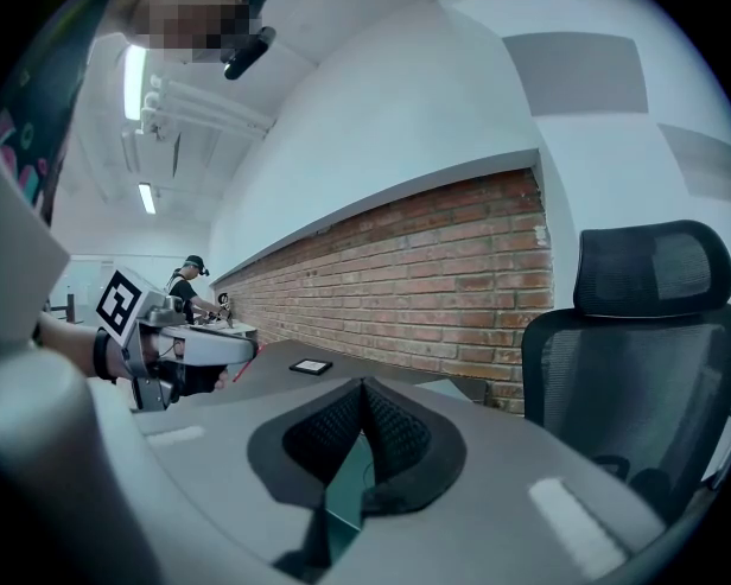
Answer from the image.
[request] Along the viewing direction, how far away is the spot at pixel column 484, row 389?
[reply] around 444 mm
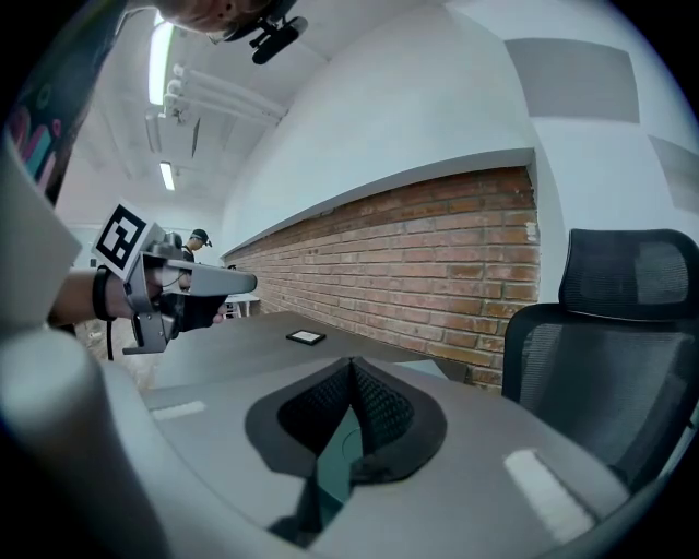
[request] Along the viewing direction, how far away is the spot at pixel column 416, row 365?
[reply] around 476 mm
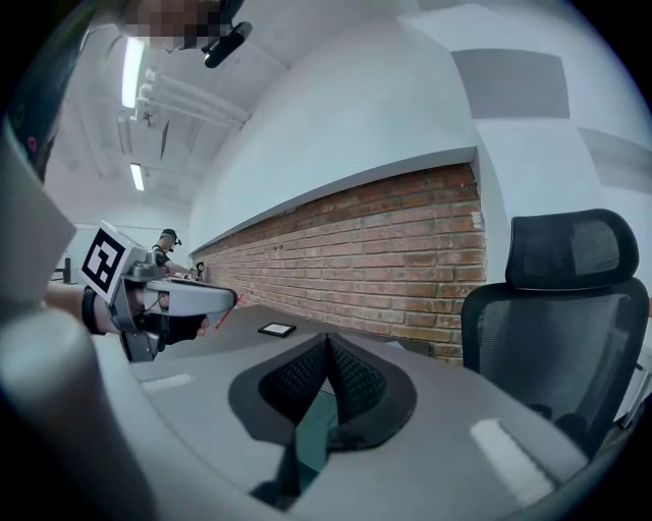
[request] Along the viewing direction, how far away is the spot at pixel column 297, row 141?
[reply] around 751 mm
